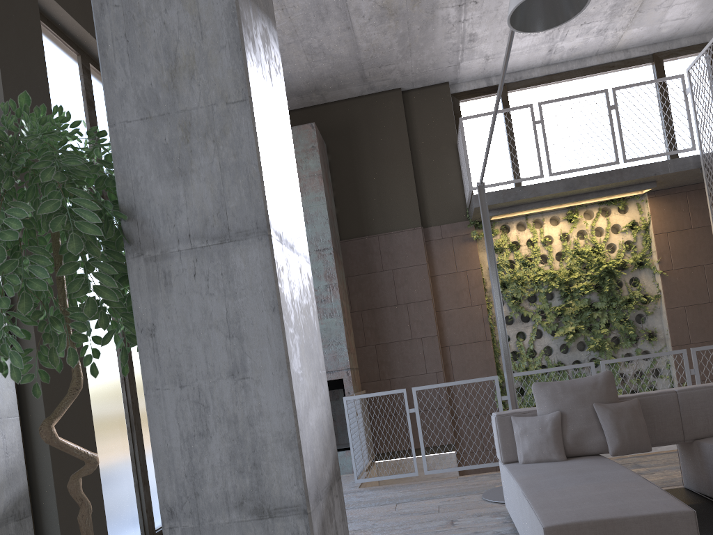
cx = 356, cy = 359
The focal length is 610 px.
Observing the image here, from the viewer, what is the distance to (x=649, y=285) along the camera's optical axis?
831 centimetres

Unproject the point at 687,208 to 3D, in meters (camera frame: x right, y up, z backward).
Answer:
(4.39, 2.00, -8.09)

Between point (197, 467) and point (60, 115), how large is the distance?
1.13 metres

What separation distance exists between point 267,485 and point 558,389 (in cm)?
306

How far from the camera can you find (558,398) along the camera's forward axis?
4162mm

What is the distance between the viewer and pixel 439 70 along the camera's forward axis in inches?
323

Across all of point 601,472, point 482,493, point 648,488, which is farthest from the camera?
point 482,493

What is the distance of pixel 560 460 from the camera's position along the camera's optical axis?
4.07 meters

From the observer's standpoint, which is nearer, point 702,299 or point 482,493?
point 482,493

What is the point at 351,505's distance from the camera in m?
5.83

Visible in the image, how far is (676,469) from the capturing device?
5.37m

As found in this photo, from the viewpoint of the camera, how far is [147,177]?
164 cm

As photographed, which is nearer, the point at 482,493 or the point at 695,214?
the point at 482,493

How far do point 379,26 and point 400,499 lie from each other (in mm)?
5261

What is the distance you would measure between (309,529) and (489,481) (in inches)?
187

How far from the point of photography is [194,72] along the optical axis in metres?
1.62

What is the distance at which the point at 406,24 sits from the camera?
702 centimetres

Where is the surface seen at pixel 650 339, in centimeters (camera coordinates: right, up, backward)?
(407, 28, -844)

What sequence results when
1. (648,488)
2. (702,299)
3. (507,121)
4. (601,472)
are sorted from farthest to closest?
(507,121) → (702,299) → (601,472) → (648,488)

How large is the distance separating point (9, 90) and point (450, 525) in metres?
4.18

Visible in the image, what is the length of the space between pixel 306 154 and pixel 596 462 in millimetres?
5628

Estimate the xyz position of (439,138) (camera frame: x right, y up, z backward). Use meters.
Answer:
(1.16, 3.10, -8.59)

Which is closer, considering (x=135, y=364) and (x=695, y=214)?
(x=135, y=364)
